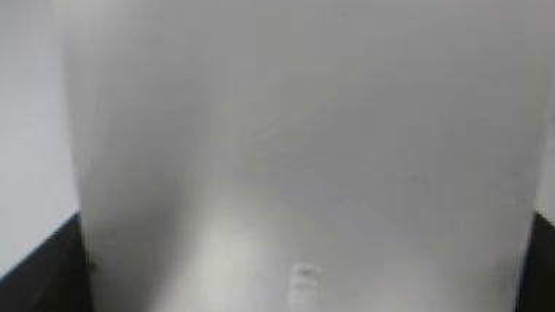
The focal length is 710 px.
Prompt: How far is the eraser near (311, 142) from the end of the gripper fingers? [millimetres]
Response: 34 mm

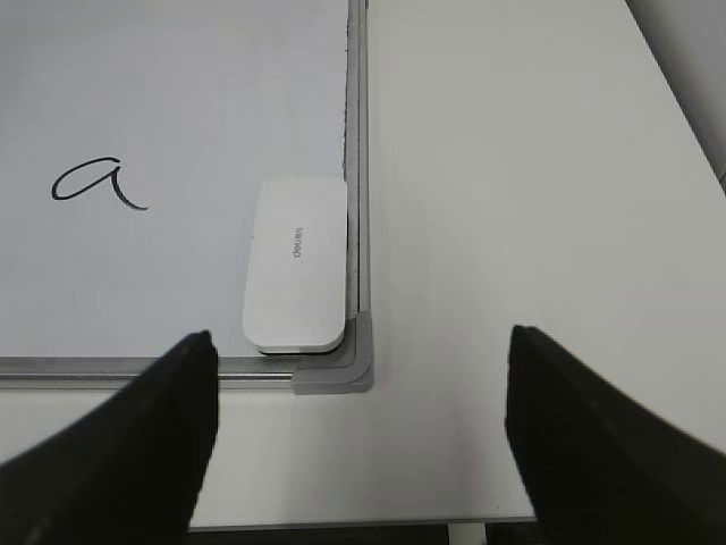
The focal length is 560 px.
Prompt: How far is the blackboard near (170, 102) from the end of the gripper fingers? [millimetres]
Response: 407 mm

